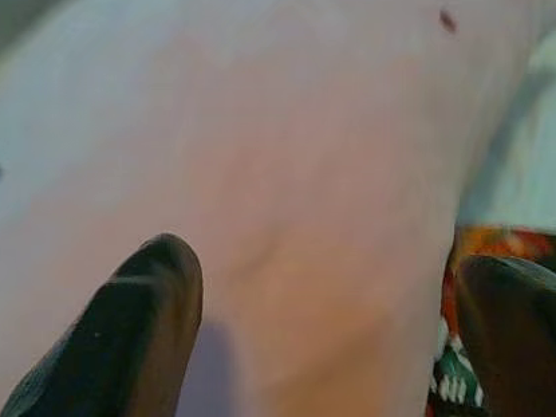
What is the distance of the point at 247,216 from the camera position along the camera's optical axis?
0.149m

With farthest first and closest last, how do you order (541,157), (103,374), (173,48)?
(541,157), (173,48), (103,374)

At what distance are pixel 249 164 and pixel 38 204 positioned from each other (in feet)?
0.217

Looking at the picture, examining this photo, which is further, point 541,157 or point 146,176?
point 541,157

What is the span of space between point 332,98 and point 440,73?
0.054 m

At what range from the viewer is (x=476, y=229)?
28.3cm

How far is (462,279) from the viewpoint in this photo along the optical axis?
0.344 feet

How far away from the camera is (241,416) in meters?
0.119

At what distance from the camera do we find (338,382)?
0.415ft

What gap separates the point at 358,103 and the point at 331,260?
6.1 centimetres

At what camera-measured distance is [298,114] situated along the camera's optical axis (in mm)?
175

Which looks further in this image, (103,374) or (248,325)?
(248,325)

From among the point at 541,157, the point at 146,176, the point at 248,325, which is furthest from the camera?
the point at 541,157

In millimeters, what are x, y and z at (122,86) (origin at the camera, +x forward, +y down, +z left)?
(196, -44, 56)

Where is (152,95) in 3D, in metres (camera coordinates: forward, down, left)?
(0.189, -0.039, 0.044)

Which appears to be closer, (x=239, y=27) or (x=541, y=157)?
(x=239, y=27)

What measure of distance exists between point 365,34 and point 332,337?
0.413ft

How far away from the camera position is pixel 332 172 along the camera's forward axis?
16.1 centimetres

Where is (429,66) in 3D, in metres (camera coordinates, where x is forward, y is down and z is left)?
(0.205, -0.054, -0.057)

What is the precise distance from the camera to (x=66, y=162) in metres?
0.172

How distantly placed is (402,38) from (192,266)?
0.473 ft

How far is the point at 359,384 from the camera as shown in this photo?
12.8 cm
